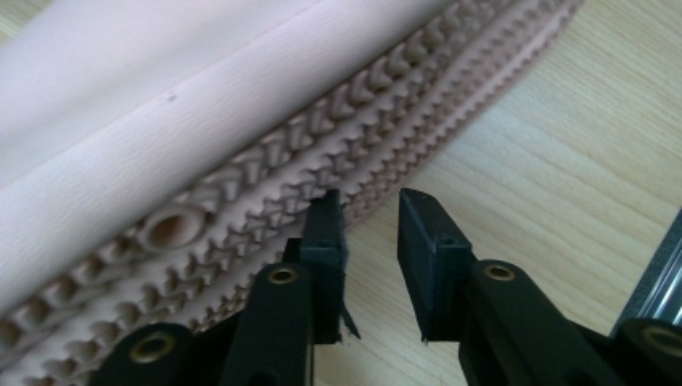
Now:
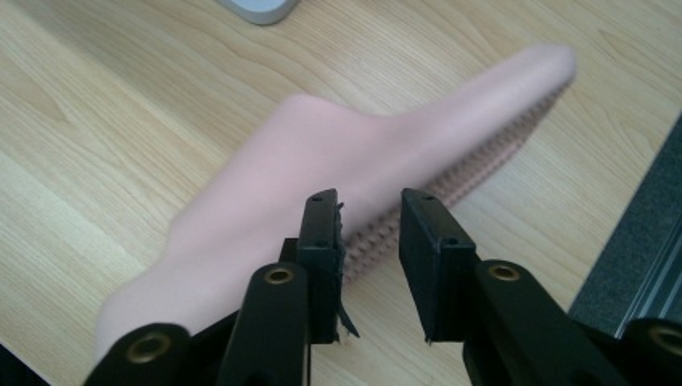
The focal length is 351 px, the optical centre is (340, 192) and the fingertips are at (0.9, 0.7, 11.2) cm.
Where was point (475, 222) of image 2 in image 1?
[496, 155]
